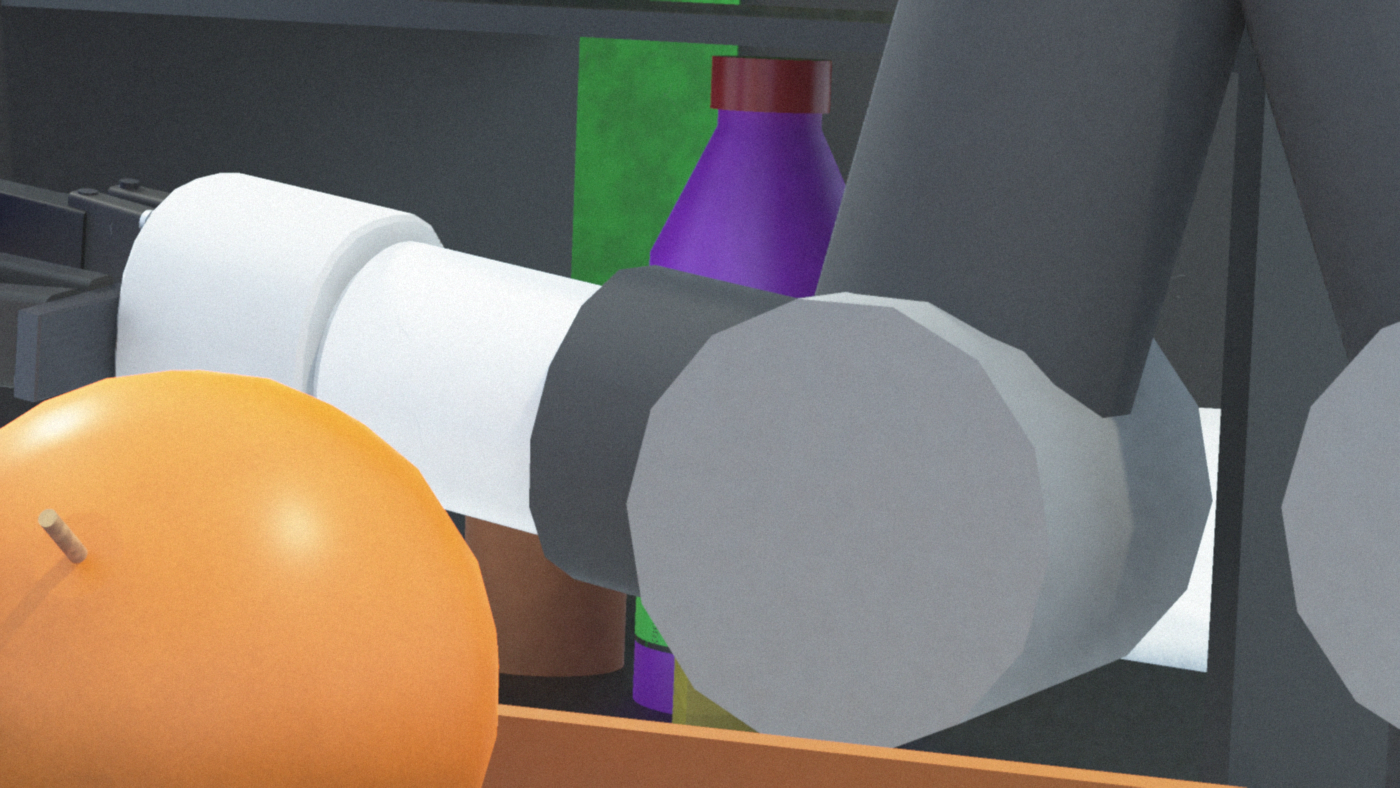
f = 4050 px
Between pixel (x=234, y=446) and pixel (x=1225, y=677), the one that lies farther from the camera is pixel (x=1225, y=677).
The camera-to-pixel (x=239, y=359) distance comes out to 811 mm.
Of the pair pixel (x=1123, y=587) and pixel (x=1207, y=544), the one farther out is pixel (x=1207, y=544).
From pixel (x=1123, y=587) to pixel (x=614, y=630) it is 319 mm.
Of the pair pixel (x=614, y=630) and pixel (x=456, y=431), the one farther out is pixel (x=614, y=630).
